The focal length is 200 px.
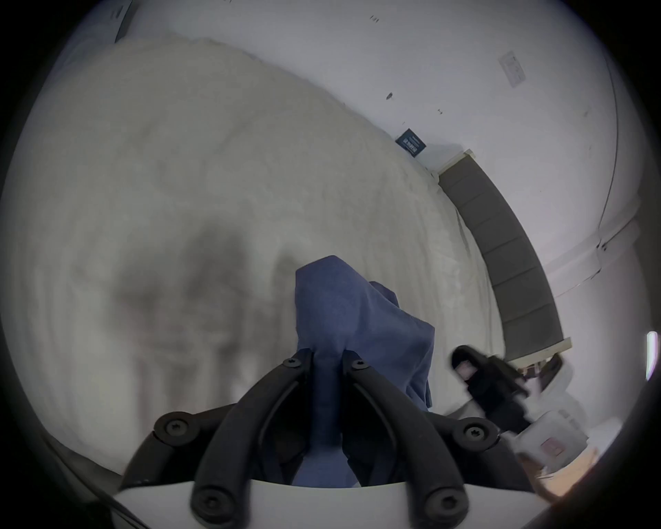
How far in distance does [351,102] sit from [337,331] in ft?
3.615

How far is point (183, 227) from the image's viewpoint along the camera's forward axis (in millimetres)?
141

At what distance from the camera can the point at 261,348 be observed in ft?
0.483

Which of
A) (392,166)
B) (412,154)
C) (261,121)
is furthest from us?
(412,154)

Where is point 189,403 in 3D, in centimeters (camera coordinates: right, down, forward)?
(-10.3, 10.1, 9.4)

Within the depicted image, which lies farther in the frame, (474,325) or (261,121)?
(474,325)

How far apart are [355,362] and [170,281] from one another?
5.78 inches

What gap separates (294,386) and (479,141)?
154.3cm

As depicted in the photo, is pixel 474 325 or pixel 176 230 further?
pixel 474 325

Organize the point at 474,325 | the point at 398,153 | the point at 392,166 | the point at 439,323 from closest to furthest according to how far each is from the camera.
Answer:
the point at 439,323 < the point at 474,325 < the point at 392,166 < the point at 398,153

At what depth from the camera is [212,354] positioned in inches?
4.80

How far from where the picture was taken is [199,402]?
9.9cm

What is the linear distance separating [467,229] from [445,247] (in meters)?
0.422

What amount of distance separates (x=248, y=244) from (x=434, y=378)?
35.4cm

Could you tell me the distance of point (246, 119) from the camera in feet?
0.789

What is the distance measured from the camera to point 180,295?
0.404 feet

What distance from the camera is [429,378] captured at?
0.268 m

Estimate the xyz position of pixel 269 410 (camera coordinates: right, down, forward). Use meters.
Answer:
(-0.021, 0.050, 0.054)

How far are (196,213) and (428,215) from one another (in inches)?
23.60

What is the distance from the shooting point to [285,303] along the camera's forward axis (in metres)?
0.178

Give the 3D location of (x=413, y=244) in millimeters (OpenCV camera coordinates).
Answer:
(179, -45, 397)

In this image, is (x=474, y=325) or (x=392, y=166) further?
(x=392, y=166)

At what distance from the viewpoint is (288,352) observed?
160 millimetres
